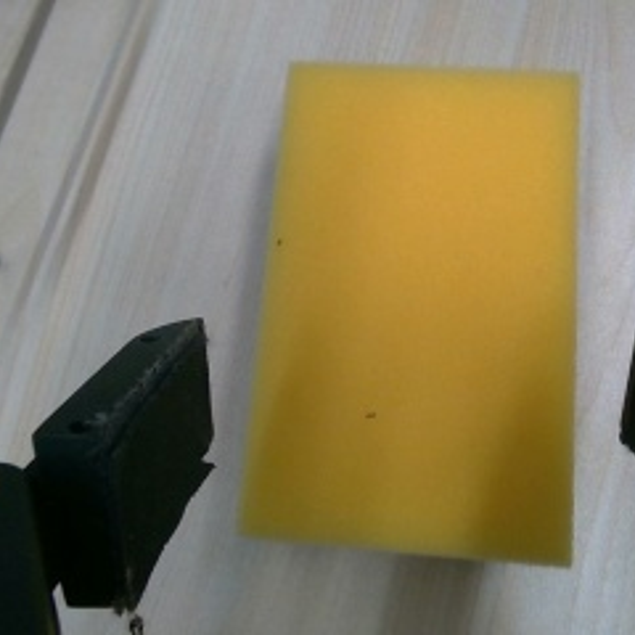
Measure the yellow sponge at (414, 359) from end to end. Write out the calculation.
True span ~ 10.7 cm
Endpoints: (404, 549), (431, 71)
Span in pixels = sqrt((431 - 404)**2 + (549 - 71)**2) = 479 px
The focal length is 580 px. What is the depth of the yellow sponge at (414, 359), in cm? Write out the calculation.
Depth = focal length * true span / span in pixels = 580 * 10.7 / 479 = 13.0 cm
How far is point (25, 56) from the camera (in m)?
0.181
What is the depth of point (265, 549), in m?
0.151
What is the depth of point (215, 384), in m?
0.159
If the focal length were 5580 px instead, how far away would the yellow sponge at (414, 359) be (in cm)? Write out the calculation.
Depth = focal length * true span / span in pixels = 5580 * 10.7 / 479 = 124.6 cm
